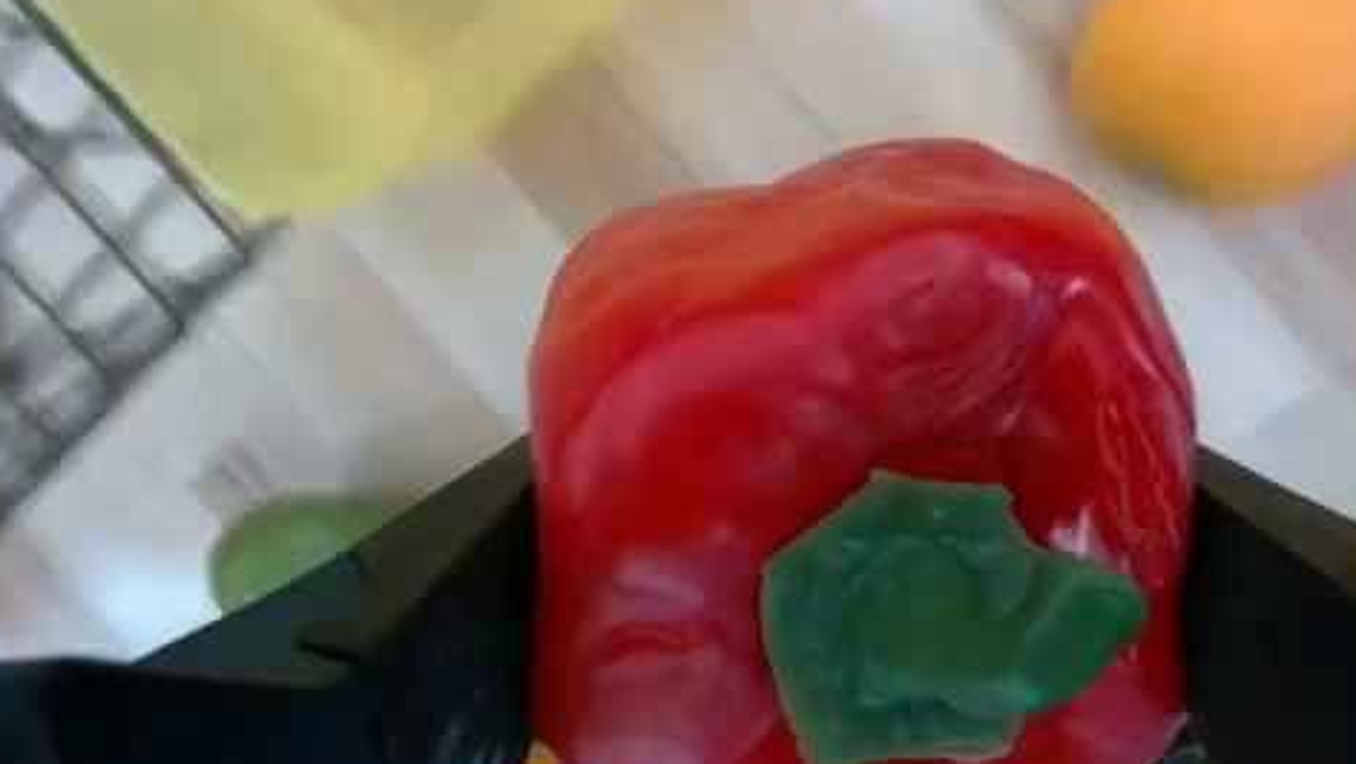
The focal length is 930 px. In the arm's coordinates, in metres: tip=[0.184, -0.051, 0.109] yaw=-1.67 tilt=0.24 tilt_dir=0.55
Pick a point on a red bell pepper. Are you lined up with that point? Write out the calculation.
Red bell pepper: pixel (866, 483)
Spot straight below the gripper: (844, 473)
Error right in the picture ≈ 0.003 m
Error up in the picture ≈ 0.009 m
Picture right, in the arm's axes = (cos(yaw), sin(yaw)) = (cos(-1.67), sin(-1.67)) = (-0.099, -0.995)
Picture up, in the arm's axes = (-sin(yaw), cos(yaw)) = (0.995, -0.099)
Move = error right × picture right + error up × picture up = 0.003 × (-0.099, -0.995) + 0.009 × (0.995, -0.099) = (0.009, -0.004) m
Goal = tip + move = (0.184, -0.051) + (0.009, -0.004) = (0.193, -0.055) m
Length of the move = √(0.009² + (-0.004)²) = 0.010 m
Lined up (within 0.02 m)? 0.010 < 0.02, so yes
